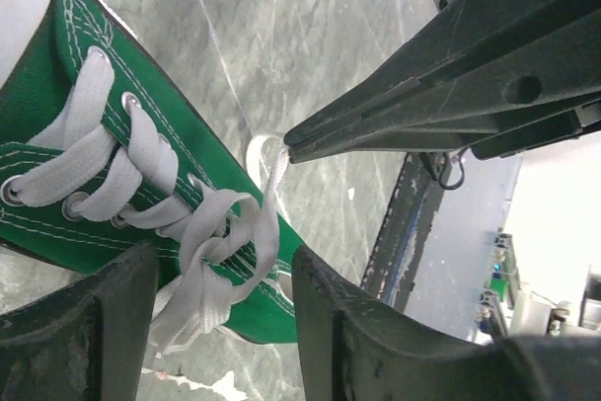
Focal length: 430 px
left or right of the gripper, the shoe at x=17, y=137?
Left

